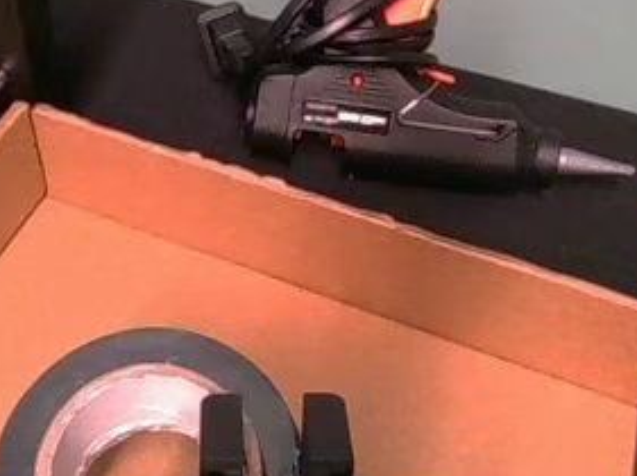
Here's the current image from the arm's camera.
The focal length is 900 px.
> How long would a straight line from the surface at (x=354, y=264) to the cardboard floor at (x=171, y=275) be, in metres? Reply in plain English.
The vector from the surface at (x=354, y=264) to the cardboard floor at (x=171, y=275) has a length of 0.058 m.
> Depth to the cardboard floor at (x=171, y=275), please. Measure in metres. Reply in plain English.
From where the picture was taken, the cardboard floor at (x=171, y=275) is about 0.278 m away.
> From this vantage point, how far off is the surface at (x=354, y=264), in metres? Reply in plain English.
The distance between the lens and the surface at (x=354, y=264) is 0.263 m.
